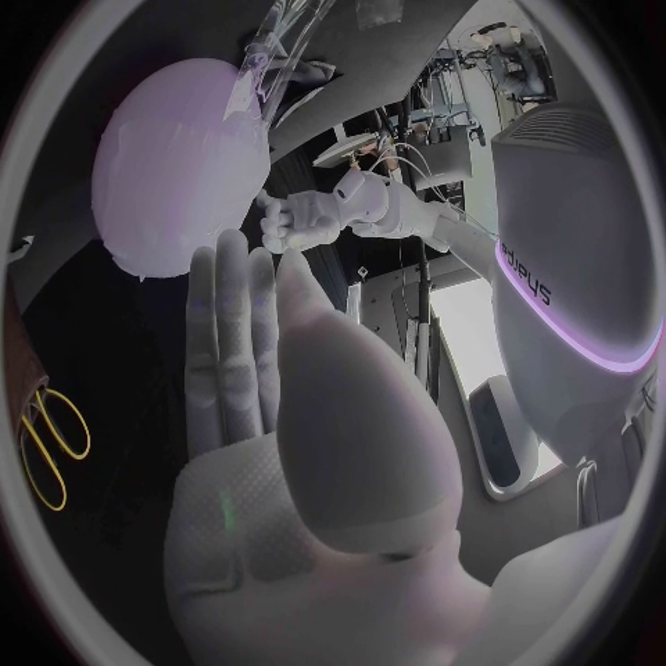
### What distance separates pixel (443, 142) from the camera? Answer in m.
About 0.929 m.

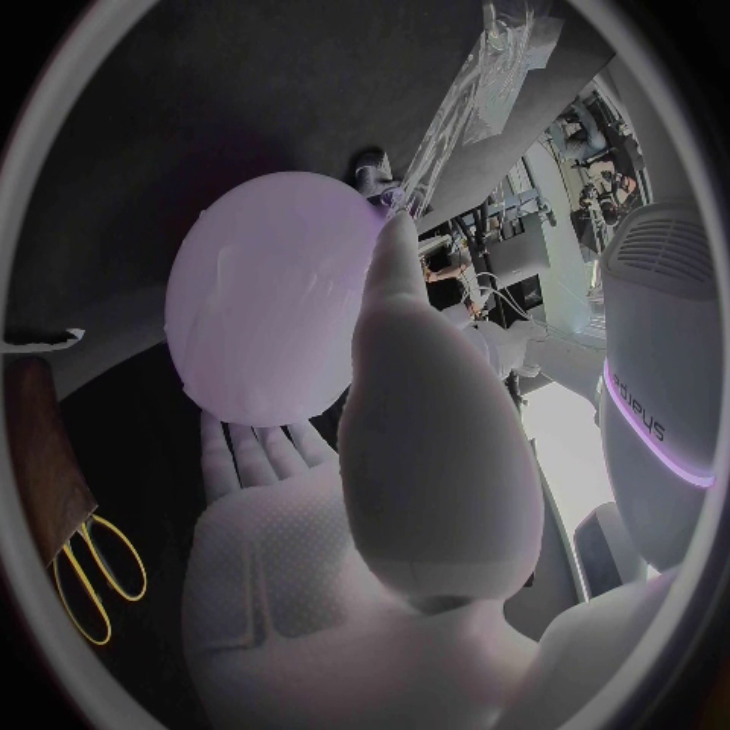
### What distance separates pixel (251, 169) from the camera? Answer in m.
About 0.103 m.

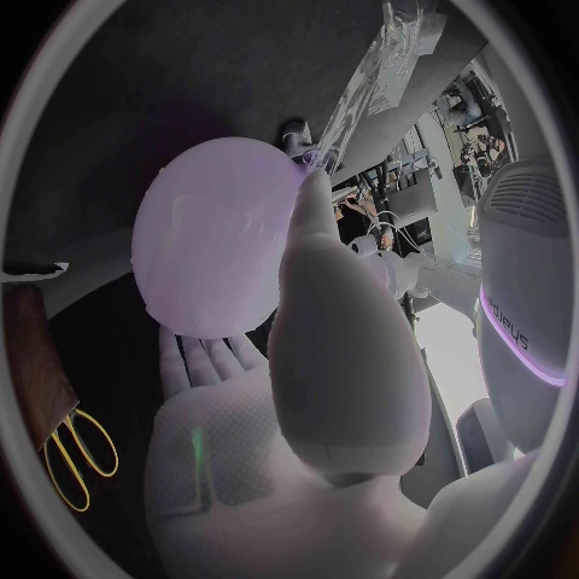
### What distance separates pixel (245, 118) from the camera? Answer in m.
About 0.113 m.

